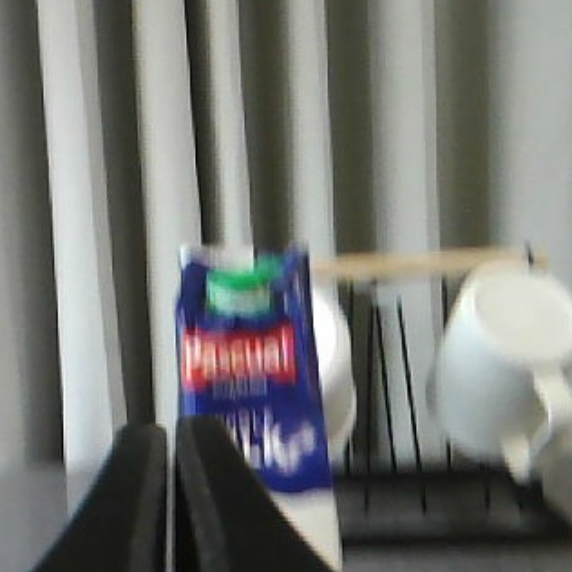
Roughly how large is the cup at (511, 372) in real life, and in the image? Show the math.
Physical size ≈ 12.9 cm
Edges: (478, 459), (549, 273)
Size in the image = sqrt((549 - 478)^2 + (459 - 273)^2) = 199 px
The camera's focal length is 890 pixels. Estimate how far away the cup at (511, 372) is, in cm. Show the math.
Distance = focal length * physical size / size in the image = 890 * 12.9 / 199 = 57.7 cm
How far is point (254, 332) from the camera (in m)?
0.372
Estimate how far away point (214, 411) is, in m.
0.366
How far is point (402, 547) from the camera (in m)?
0.570
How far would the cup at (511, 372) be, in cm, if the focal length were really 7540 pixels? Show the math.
Distance = focal length * physical size / size in the image = 7540 * 12.9 / 199 = 488.8 cm
